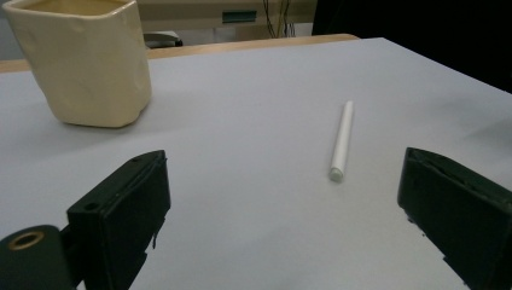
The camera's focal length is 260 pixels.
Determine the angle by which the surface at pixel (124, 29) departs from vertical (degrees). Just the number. 0
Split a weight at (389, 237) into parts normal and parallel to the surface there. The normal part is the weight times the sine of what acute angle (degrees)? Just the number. 90
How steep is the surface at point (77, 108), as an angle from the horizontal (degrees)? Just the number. 89
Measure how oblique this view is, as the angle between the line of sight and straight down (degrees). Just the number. 50
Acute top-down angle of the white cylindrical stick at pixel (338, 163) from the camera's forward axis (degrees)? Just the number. 16
